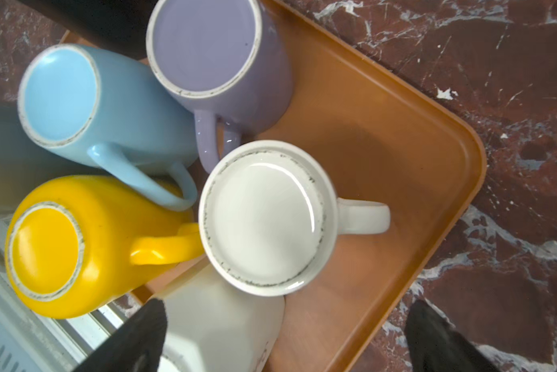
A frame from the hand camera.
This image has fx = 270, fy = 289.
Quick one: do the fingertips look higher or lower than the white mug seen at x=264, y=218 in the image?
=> Lower
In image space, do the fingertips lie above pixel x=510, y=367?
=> Yes
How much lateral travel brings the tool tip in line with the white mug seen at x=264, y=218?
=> 8 mm to the left
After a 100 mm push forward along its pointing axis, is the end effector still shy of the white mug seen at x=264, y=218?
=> No
